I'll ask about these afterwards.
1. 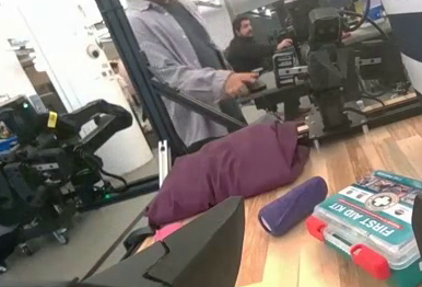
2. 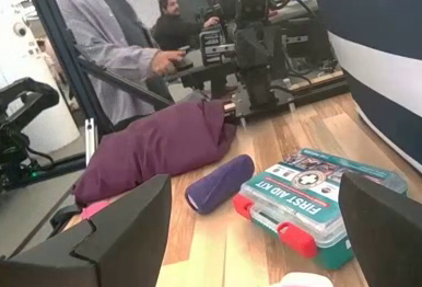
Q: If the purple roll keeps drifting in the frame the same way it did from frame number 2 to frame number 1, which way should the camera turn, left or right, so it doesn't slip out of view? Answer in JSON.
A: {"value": "right"}
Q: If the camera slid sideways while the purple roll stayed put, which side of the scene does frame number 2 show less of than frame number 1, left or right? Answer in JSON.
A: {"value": "left"}
